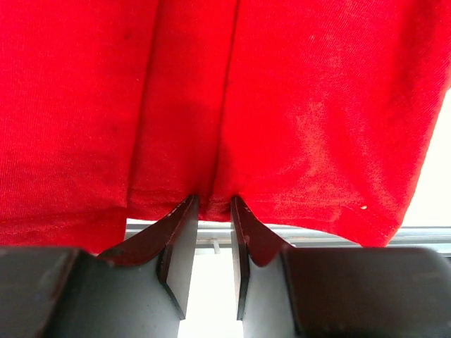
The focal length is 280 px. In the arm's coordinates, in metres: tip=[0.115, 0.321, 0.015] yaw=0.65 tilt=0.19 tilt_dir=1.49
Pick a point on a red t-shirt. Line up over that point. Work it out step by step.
Red t-shirt: pixel (282, 105)
Where the gripper would land: (214, 203)
Error right in the image ≈ 0.033 m
Error up in the image ≈ 0.053 m
Image right, in the arm's axes = (cos(yaw), sin(yaw)) = (cos(0.65), sin(0.65)) = (0.796, 0.605)
Image up, in the arm's axes = (-sin(yaw), cos(yaw)) = (-0.605, 0.796)
Move = error right × image right + error up × image up = 0.033 × (0.796, 0.605) + 0.053 × (-0.605, 0.796) = (-0.006, 0.062) m
Goal = tip + move = (0.115, 0.321) + (-0.006, 0.062) = (0.109, 0.383) m
Length of the move = √((-0.006)² + 0.062²) = 0.062 m
Lined up before the move (within 0.02 m)? 0.062 ≥ 0.02, so no
